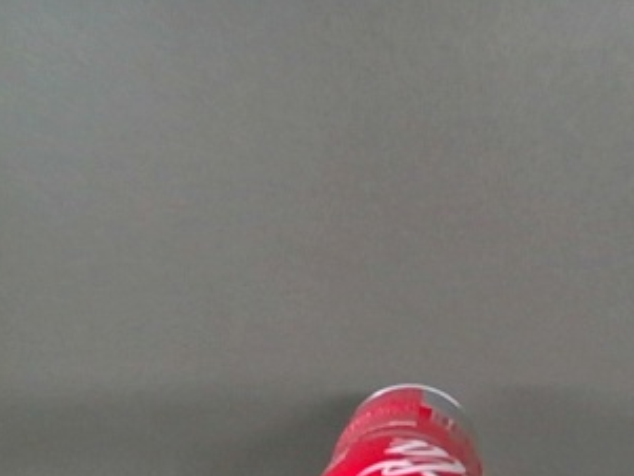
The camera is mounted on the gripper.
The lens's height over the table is 37.8 centimeters.
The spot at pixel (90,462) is 0.0 centimeters above the table.
